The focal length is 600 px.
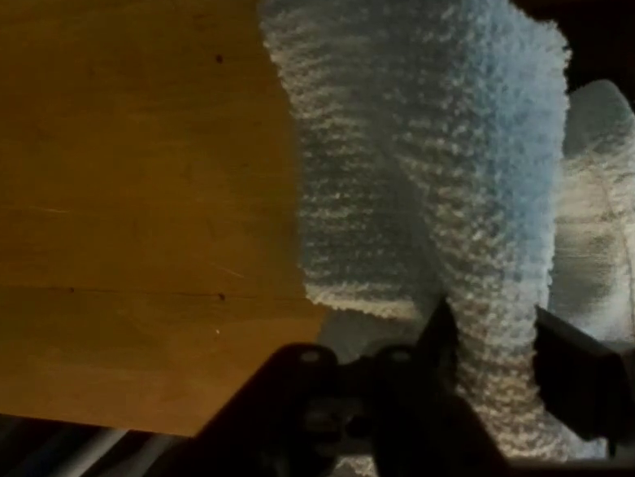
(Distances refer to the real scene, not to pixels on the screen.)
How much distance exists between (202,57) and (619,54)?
9.56 inches

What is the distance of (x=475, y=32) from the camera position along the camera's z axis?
0.120m

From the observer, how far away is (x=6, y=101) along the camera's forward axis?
0.424 meters

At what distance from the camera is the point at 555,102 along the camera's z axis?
129mm

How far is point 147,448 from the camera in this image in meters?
1.087

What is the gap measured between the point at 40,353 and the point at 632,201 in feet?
1.763

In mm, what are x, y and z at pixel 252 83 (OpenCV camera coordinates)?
(-37, -89, 350)

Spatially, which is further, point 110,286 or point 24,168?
point 110,286

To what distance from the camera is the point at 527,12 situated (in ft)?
0.923

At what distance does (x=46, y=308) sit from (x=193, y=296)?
152mm

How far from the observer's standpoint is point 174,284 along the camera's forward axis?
45.5 centimetres

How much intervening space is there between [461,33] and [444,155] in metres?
0.025

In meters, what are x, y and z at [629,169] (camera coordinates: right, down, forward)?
(0.084, -0.019, 0.153)

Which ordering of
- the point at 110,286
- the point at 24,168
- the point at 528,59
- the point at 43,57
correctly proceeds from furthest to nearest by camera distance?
the point at 110,286, the point at 24,168, the point at 43,57, the point at 528,59

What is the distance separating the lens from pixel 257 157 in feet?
1.228

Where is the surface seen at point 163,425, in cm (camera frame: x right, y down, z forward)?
(-13.7, 16.8, 55.0)

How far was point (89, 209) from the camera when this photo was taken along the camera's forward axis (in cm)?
44.7

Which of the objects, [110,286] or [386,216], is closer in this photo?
[386,216]

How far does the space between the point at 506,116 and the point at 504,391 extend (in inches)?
2.26

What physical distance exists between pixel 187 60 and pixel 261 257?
0.440ft

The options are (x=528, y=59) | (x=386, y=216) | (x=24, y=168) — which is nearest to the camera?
(x=528, y=59)

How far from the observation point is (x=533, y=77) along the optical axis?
12.6cm
